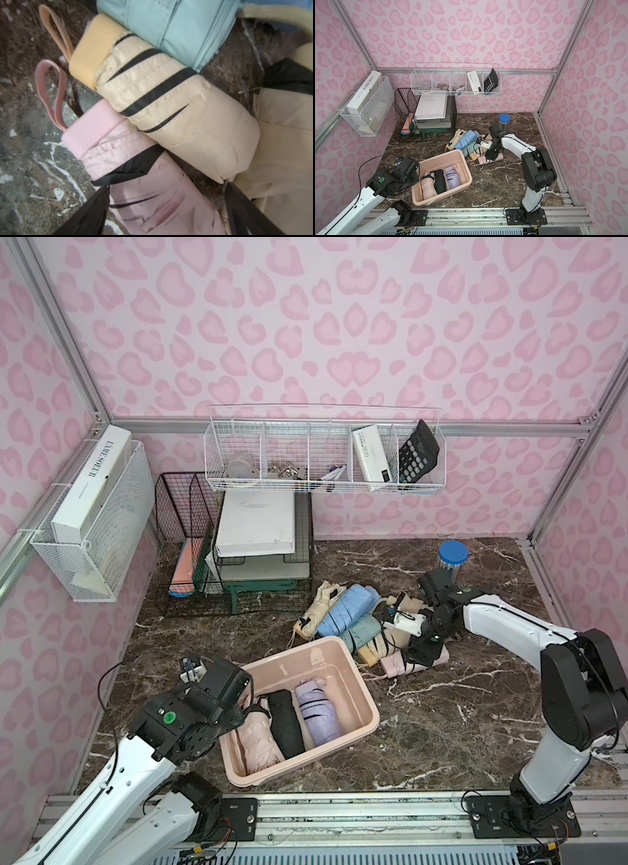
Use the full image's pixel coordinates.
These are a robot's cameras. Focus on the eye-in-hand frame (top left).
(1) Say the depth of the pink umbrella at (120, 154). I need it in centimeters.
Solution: 10.3 centimeters
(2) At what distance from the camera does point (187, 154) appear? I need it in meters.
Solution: 0.102 meters
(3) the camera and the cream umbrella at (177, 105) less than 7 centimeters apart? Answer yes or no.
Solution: no
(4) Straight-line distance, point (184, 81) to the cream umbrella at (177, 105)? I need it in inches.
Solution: 0.7 inches
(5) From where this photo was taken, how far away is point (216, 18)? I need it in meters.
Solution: 0.089 meters
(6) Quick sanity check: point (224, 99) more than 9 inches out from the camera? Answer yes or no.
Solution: no
